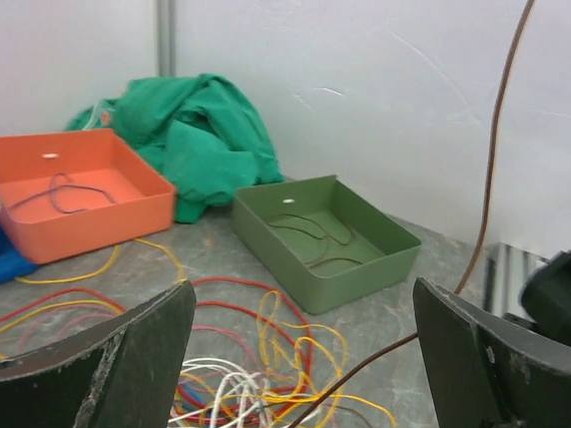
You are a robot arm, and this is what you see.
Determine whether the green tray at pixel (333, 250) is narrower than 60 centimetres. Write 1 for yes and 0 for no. 1
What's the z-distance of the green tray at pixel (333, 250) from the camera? 57 centimetres.
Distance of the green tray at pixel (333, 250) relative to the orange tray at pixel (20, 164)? 45 centimetres.
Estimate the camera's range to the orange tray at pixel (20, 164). 54 centimetres.
